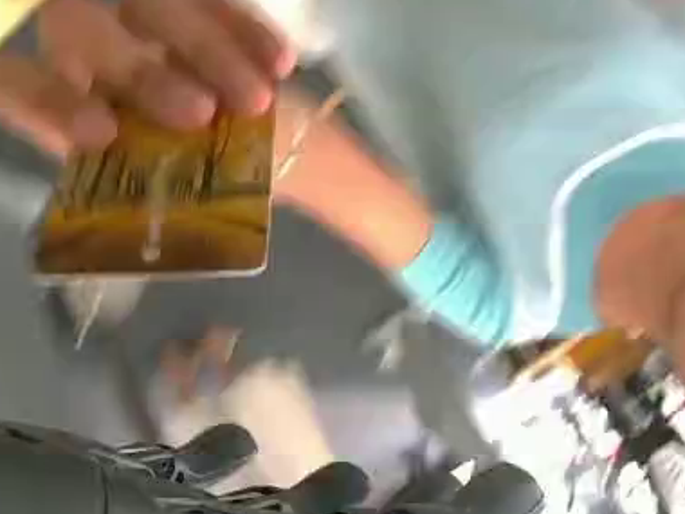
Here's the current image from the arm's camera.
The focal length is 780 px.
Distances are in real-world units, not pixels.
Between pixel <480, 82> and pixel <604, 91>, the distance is 110 mm.
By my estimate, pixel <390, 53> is 792 mm from the camera.
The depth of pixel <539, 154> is 696 mm.
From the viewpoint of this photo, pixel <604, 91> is 675 mm away.
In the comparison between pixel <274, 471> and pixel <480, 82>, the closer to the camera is pixel <480, 82>.
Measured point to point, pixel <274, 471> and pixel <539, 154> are 1962 mm apart.
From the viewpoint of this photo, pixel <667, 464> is 3701 mm away.
